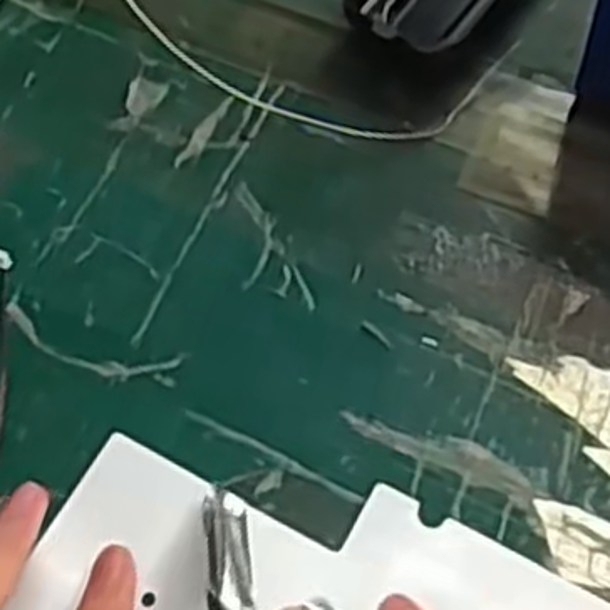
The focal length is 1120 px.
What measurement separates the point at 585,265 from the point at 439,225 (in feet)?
0.174

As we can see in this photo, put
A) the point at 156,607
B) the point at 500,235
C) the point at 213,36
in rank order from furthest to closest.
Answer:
the point at 213,36 → the point at 500,235 → the point at 156,607

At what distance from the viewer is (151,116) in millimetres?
422

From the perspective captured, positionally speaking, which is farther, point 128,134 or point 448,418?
point 128,134

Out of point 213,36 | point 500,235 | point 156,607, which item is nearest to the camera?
point 156,607

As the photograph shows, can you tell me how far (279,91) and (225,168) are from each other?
3.8cm

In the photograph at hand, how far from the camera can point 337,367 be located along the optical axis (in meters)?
0.377

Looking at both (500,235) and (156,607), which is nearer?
(156,607)

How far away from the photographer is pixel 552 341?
37.6 centimetres

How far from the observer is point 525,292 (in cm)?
38.4

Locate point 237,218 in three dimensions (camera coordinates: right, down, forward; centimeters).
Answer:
(-2.4, -3.1, 40.2)

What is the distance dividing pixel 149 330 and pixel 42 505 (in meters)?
0.065

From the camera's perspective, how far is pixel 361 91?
423 mm

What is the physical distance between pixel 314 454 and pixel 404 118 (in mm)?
132

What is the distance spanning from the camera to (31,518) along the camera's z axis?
0.351m

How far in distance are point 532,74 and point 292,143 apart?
0.095 meters

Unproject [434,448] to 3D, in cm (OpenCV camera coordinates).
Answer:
(4.2, 4.5, 36.3)

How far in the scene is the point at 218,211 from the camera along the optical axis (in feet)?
1.325

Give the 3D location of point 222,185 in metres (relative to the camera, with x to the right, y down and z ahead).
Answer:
(-0.030, -0.043, 0.409)

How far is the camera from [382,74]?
16.71 inches

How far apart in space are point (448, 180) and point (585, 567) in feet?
0.463

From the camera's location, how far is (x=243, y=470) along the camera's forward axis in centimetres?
36.6

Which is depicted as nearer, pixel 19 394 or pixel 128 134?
pixel 19 394
